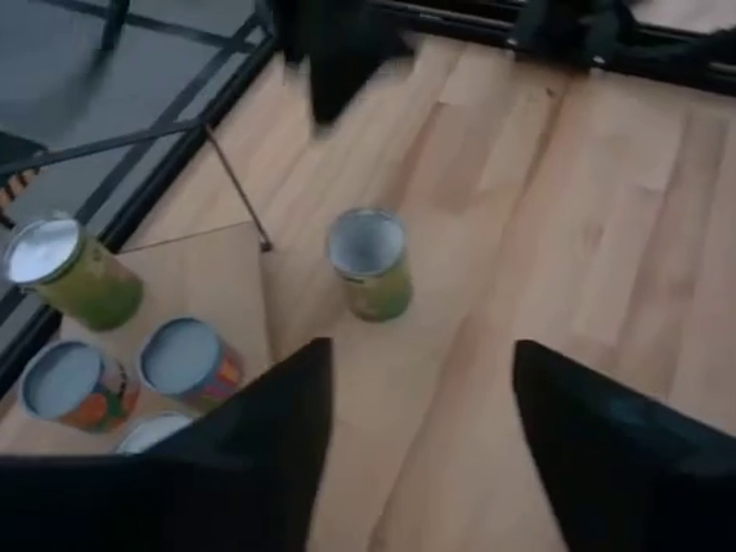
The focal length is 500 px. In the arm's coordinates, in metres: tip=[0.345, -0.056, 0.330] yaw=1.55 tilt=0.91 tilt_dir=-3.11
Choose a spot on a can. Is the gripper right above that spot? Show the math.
Can: at (368, 236)
Going straight down, the gripper lands at: (427, 528)
Error right in the image ≈ -0.041 m
Error up in the image ≈ 0.211 m
Image right, in the arm's axes = (cos(yaw), sin(yaw)) = (cos(1.55), sin(1.55)) = (0.021, 1.000)
Image up, in the arm's axes = (-sin(yaw), cos(yaw)) = (-1.000, 0.021)
Move = error right × image right + error up × image up = -0.041 × (0.021, 1.000) + 0.211 × (-1.000, 0.021) = (-0.212, -0.037) m
Target = tip + move = (0.345, -0.056) + (-0.212, -0.037) = (0.133, -0.093) m
Distance to move = √((-0.212)² + (-0.037)²) = 0.215 m
Lined up (within 0.02 m)? 0.215 ≥ 0.02, so no
